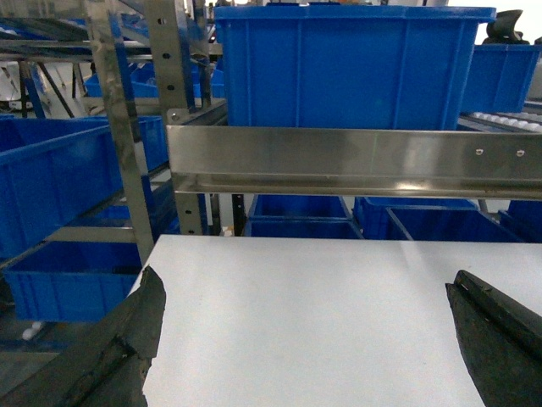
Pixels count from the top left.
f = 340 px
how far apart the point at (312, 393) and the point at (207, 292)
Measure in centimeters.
roughly 19.5 cm
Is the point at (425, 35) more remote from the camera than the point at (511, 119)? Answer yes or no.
no
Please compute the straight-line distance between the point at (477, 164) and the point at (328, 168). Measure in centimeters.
roughly 21.9 cm
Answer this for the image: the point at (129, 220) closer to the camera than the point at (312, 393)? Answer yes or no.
no
